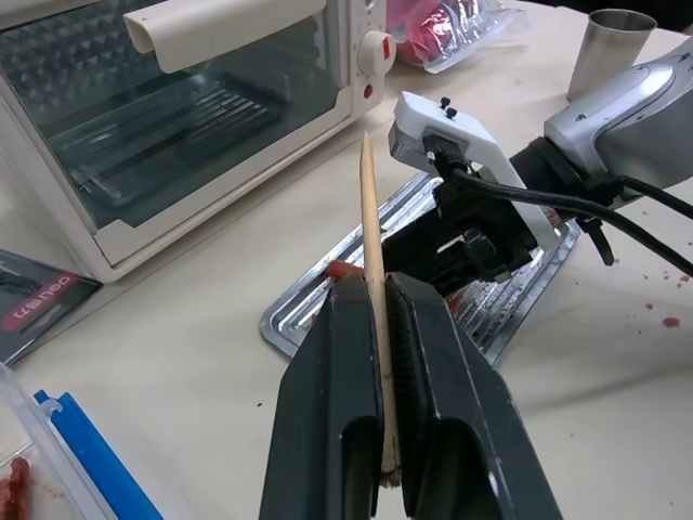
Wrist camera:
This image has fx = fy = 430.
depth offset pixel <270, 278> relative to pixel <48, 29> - 9 cm
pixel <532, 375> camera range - 25 cm
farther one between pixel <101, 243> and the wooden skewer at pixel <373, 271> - pixel <101, 243>
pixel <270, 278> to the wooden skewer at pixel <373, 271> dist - 22 cm
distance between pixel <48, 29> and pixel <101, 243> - 13 cm
